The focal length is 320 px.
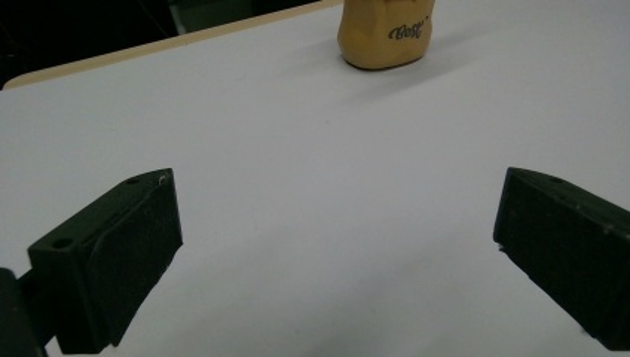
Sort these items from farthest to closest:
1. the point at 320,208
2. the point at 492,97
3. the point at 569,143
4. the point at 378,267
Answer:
the point at 492,97
the point at 569,143
the point at 320,208
the point at 378,267

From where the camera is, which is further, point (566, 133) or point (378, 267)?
point (566, 133)

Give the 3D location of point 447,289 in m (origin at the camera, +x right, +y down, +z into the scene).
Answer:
(0.057, 0.048, 0.138)

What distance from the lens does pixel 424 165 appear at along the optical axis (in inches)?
7.71

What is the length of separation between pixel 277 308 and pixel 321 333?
0.070ft

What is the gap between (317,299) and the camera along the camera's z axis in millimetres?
138

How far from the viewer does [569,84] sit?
0.842 ft

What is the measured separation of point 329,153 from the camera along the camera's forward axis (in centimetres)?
20.8

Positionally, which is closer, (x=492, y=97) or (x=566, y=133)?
(x=566, y=133)

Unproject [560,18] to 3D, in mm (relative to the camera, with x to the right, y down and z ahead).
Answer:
(275, -179, 358)

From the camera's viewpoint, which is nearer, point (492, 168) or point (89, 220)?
point (89, 220)

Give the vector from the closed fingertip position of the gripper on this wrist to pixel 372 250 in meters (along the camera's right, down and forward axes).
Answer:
(0.017, 0.032, 0.043)

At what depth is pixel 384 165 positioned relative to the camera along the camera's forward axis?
0.198 m

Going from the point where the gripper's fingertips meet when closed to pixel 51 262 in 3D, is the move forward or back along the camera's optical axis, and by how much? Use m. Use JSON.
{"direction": "back", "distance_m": 0.055}

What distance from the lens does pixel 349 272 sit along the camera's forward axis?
0.146 metres

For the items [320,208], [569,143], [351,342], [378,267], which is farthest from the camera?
[569,143]

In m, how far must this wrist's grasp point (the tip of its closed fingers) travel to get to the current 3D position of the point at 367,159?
0.094

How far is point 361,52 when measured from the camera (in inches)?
11.02

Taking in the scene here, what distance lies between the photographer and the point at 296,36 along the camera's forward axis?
1.190ft

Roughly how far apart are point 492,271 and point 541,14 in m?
0.374

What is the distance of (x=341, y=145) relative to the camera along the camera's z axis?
0.214m

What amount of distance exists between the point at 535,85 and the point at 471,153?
11.4 centimetres

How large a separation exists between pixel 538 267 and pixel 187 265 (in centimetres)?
13.9

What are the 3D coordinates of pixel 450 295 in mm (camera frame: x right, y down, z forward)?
(58, 49, 136)

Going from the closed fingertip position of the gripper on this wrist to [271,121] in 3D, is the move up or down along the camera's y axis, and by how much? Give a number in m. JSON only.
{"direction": "up", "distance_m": 0.044}

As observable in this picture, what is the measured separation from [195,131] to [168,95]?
6.8cm

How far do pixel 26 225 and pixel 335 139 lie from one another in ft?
0.610
